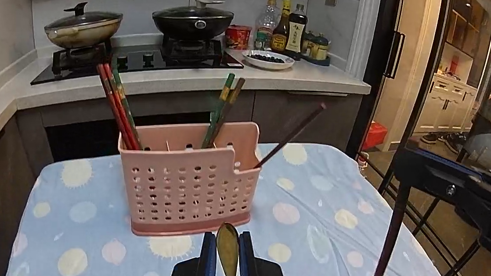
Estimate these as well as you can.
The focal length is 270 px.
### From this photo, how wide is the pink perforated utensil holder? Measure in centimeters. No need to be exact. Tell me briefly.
Close to 18 cm.

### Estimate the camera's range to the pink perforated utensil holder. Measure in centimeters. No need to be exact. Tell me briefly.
Depth: 34 cm.

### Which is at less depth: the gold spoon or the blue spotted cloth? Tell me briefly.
Closer: the gold spoon

